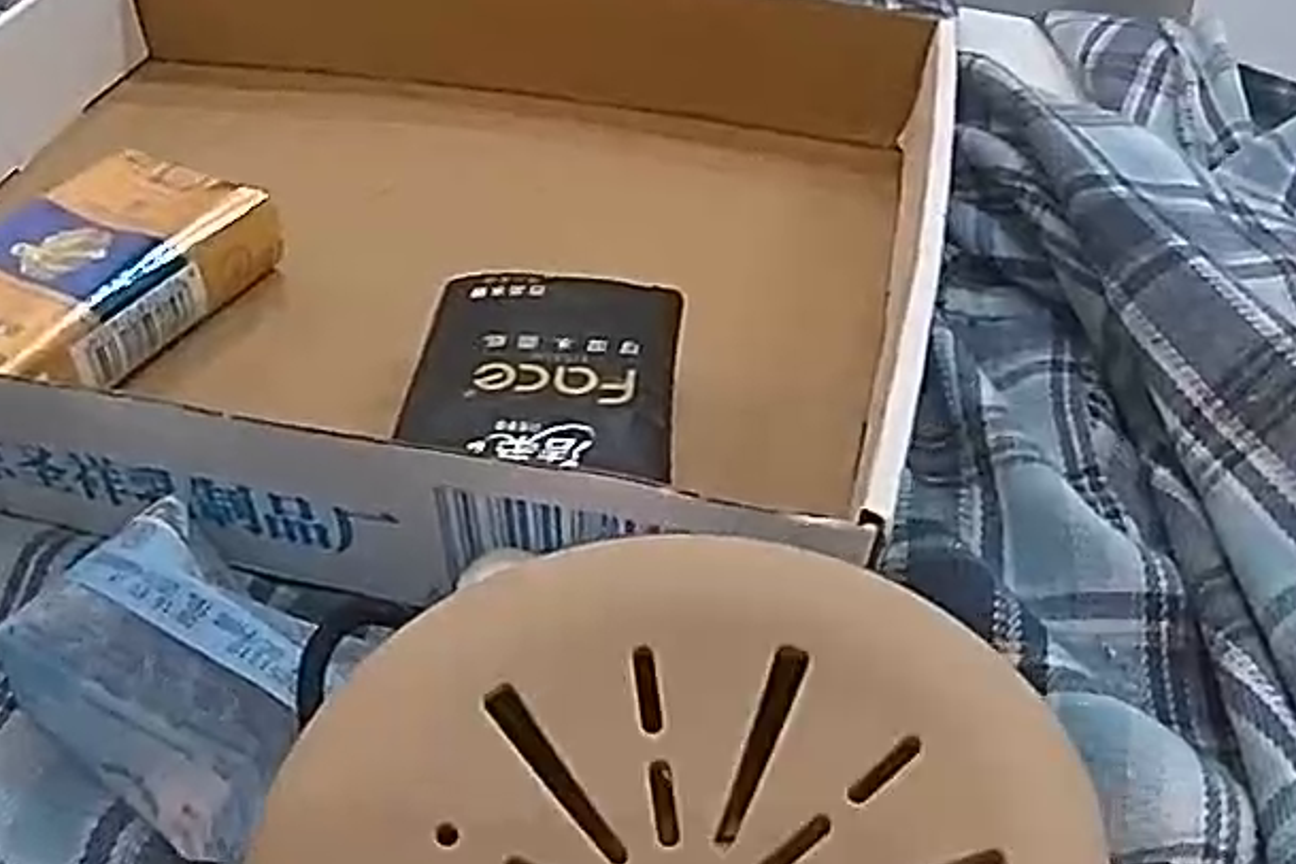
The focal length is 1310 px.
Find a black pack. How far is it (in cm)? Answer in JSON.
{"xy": [547, 373], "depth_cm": 22.8}
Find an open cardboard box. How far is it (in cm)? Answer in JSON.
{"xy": [441, 522], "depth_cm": 19.7}
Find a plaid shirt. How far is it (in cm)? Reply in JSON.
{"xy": [1207, 458], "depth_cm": 23.3}
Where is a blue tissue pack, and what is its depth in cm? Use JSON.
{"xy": [164, 671], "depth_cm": 17.0}
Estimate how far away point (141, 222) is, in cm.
26.3
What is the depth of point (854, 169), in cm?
32.2
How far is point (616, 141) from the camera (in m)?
0.33
